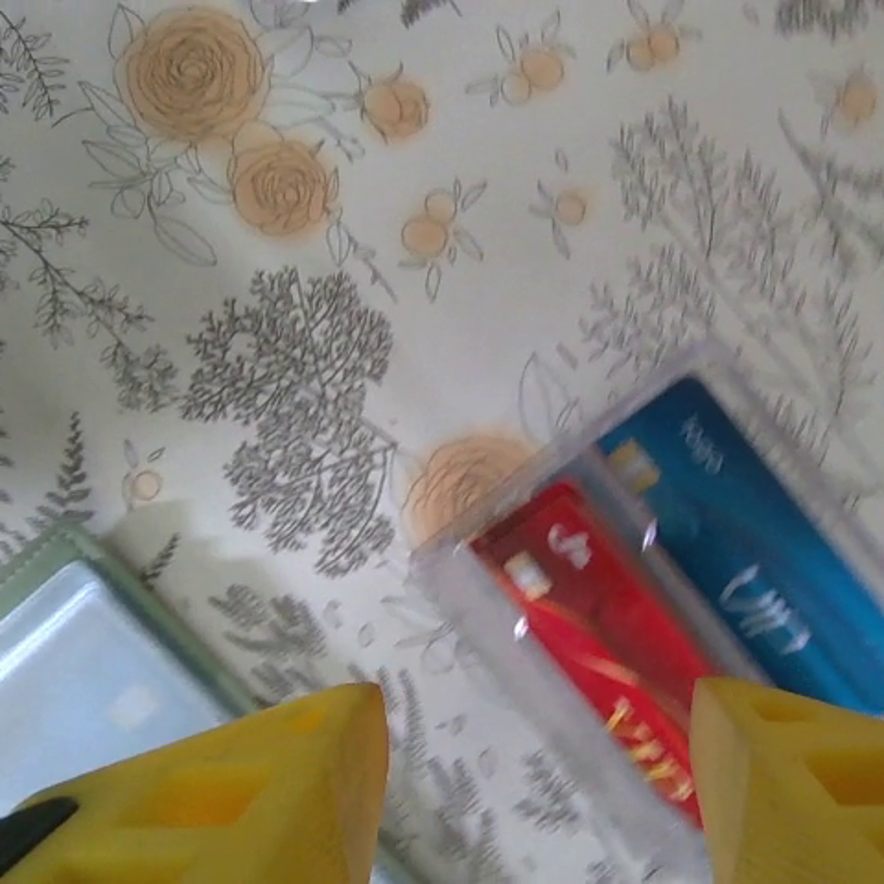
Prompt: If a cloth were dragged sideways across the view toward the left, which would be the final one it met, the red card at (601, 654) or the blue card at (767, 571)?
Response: the red card

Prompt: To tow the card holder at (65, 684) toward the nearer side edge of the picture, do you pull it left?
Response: yes

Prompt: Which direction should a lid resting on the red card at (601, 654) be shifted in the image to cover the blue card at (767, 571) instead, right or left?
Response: right

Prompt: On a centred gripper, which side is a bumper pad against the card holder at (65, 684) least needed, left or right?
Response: right

